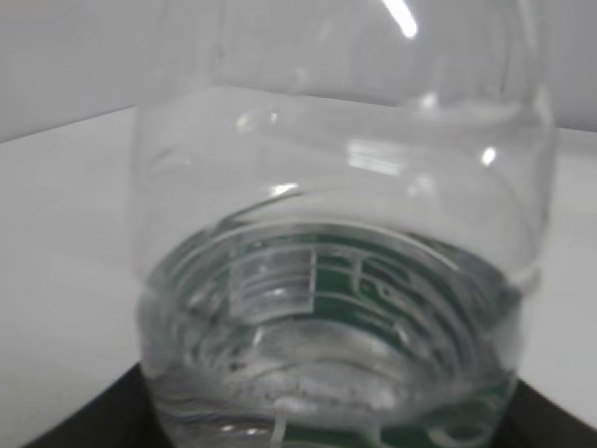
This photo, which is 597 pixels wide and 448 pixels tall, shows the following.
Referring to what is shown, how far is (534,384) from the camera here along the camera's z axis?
19.8cm

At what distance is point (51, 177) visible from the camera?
14.52 inches

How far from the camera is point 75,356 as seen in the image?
199 mm

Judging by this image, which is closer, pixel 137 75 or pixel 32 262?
pixel 32 262

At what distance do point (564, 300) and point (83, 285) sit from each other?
0.25 meters

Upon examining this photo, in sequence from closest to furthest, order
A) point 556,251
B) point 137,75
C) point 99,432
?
point 99,432 → point 556,251 → point 137,75

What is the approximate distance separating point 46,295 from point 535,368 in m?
0.22

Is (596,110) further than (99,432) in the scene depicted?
Yes

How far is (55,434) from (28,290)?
0.19 metres

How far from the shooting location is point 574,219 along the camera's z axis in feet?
1.15

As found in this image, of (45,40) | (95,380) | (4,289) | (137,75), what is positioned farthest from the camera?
(137,75)

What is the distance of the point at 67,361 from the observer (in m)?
0.20

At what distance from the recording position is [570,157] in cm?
49.2

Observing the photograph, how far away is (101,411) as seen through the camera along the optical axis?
8.0cm

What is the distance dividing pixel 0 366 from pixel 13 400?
0.86 inches

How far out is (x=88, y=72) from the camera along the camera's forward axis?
1.679ft

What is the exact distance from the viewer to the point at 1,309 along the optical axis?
0.729 feet

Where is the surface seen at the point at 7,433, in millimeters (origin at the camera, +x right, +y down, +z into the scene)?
(-96, 69, 162)

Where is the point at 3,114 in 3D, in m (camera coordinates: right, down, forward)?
(-0.266, -0.099, 0.438)

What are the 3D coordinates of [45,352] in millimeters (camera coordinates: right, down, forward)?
(-103, 52, 200)

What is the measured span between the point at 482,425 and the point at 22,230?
28.7cm

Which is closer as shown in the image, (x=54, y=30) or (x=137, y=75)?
(x=54, y=30)

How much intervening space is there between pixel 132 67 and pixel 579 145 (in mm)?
519
